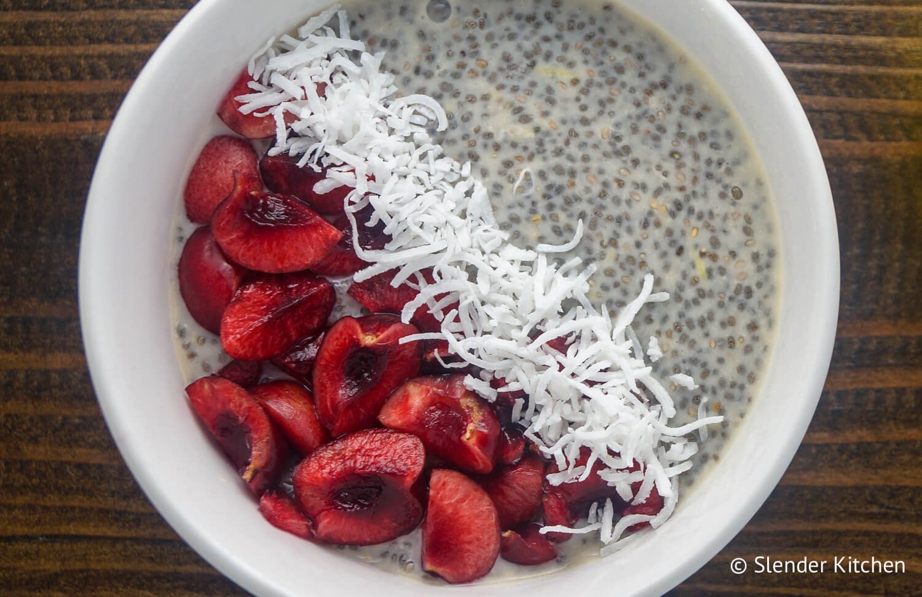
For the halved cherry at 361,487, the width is 21 millimetres.
